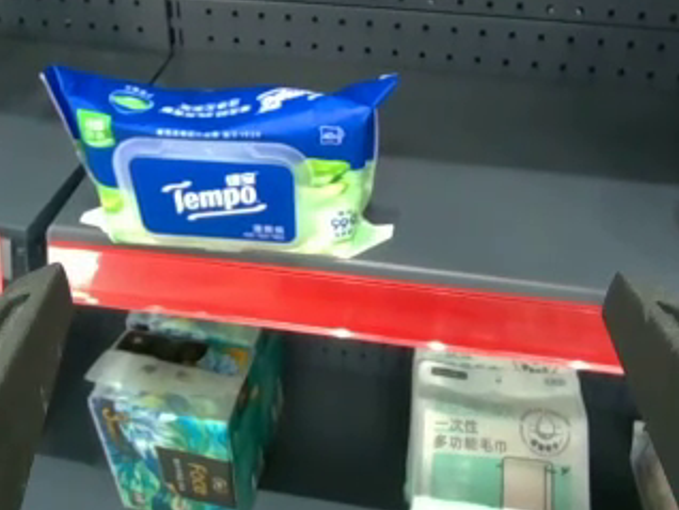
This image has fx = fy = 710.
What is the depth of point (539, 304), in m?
0.408
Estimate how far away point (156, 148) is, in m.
0.383
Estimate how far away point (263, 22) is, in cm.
61.8
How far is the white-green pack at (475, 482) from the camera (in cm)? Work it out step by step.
Physical span ≈ 17.5 cm
Opposite edges: (406, 482), (588, 482)
Span in the image = 588 − 406 = 182 px
Depth = focal length × physical span / span in the image = 710 × 17.5 / 182 = 68.3 cm
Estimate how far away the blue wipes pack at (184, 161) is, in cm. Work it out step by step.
Physical span ≈ 16.5 cm
Opposite edges: (82, 159), (374, 166)
Span in the image = √((374 − 82)² + (166 − 159)²) = 292 px
Depth = focal length × physical span / span in the image = 710 × 16.5 / 292 = 40.1 cm
